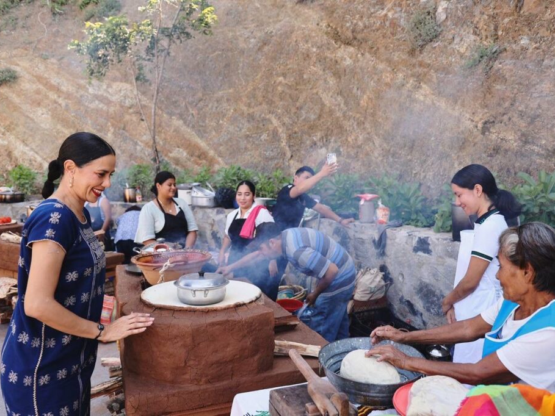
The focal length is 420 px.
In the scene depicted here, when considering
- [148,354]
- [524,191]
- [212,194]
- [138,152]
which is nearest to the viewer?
[148,354]

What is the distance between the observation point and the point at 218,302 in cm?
225

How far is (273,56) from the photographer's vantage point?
13.7 metres

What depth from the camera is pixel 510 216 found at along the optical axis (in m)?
2.88

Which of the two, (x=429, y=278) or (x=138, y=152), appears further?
(x=138, y=152)

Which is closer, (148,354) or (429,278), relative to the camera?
(148,354)

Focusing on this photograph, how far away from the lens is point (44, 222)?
1.74m

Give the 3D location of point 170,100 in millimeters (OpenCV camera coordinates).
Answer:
(-3705, -3694, 14586)

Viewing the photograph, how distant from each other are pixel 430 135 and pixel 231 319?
886 cm

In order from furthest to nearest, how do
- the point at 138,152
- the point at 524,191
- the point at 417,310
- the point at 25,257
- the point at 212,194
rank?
1. the point at 138,152
2. the point at 212,194
3. the point at 417,310
4. the point at 524,191
5. the point at 25,257

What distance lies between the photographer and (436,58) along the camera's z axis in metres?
10.6

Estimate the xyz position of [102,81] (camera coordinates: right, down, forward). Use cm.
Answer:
(-628, -456, 1521)

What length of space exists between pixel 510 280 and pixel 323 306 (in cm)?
252

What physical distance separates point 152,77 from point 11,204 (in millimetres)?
7345

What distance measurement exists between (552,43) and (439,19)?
3008mm

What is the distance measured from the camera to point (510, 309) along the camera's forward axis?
1.85 meters

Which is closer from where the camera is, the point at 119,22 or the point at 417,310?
the point at 417,310

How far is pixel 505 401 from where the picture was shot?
46.7 inches

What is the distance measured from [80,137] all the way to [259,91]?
1212 centimetres

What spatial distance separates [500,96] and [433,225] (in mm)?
5599

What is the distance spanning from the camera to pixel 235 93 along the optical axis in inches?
550

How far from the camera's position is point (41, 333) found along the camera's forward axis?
71.3 inches

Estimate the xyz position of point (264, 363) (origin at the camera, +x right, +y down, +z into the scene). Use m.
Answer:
(-0.07, 0.84, 2.28)
